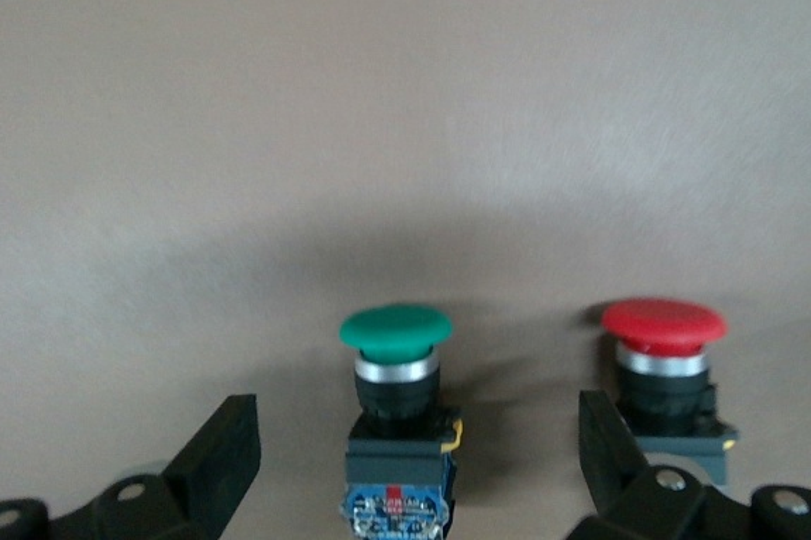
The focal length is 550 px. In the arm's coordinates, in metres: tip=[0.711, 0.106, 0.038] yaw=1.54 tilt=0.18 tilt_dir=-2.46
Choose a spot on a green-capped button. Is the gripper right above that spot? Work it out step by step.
Green-capped button: pixel (392, 334)
Where the gripper would land: (428, 384)
Gap right in the picture ≈ -0.012 m
Gap up in the picture ≈ 0.017 m
Picture right, in the arm's axes = (cos(yaw), sin(yaw)) = (cos(1.54), sin(1.54)) = (0.031, 1.000)
Picture up, in the arm's axes = (-sin(yaw), cos(yaw)) = (-1.000, 0.031)
Move = gap right × picture right + gap up × picture up = -0.012 × (0.031, 1.000) + 0.017 × (-1.000, 0.031) = (-0.017, -0.011) m
Target = tip + move = (0.711, 0.106) + (-0.017, -0.011) = (0.694, 0.095) m
Length of the move = √((-0.017)² + (-0.011)²) = 0.02025 m
Lined up (within 0.02 m)? 0.02025 ≥ 0.02, so no
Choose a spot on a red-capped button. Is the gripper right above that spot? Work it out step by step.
Red-capped button: pixel (659, 327)
Where the gripper would land: (428, 384)
Gap right in the picture ≈ 0.073 m
Gap up in the picture ≈ 0.020 m
Picture right, in the arm's axes = (cos(yaw), sin(yaw)) = (cos(1.54), sin(1.54)) = (0.031, 1.000)
Picture up, in the arm's axes = (-sin(yaw), cos(yaw)) = (-1.000, 0.031)
Move = gap right × picture right + gap up × picture up = 0.073 × (0.031, 1.000) + 0.020 × (-1.000, 0.031) = (-0.018, 0.074) m
Target = tip + move = (0.711, 0.106) + (-0.018, 0.074) = (0.693, 0.180) m
Length of the move = √((-0.018)² + 0.074²) = 0.076 m
Lined up (within 0.02 m)? 0.076 ≥ 0.02, so no
